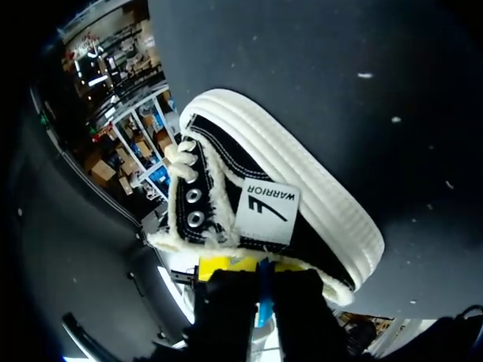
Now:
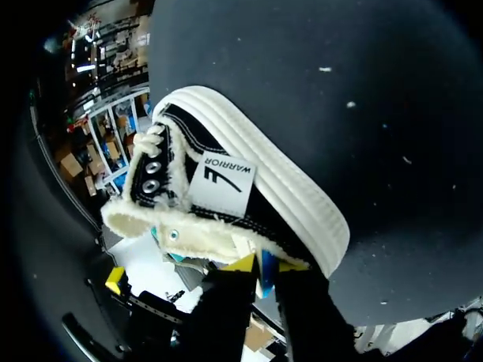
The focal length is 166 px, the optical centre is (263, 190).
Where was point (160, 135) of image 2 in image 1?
[193, 153]
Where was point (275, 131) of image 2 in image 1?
[316, 145]
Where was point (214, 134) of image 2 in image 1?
[251, 153]
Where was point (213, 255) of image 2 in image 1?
hidden
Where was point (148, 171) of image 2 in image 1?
[189, 200]
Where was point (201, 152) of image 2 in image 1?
[242, 177]
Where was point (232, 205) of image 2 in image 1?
[279, 234]
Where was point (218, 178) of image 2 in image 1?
[263, 208]
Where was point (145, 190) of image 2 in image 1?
[190, 224]
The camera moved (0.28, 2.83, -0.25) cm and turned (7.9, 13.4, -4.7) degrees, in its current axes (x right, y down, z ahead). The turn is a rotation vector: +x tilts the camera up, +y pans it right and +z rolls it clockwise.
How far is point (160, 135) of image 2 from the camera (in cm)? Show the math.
In image 1: (193, 153)
Lens distortion: too large to triangulate
Depth by eye ≈ 11.8 cm
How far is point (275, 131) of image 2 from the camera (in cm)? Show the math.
In image 1: (316, 145)
Lens distortion: small
Without the rotation = (316, 145) rotated by (-7.9, -13.4, 4.7) degrees = (277, 173)
Parallax in y = 173 - 131 = 42 px
Pixels from centre = 173 - 190 = -17 px
Depth = (focal length × move down - pixels from centre × move ahead) / parallax = (166 × 2.83 - (-17) × (-0.25)) / 42 = (469.78 - 4.25) / 42 = 465.53 / 42 = 11.1 cm
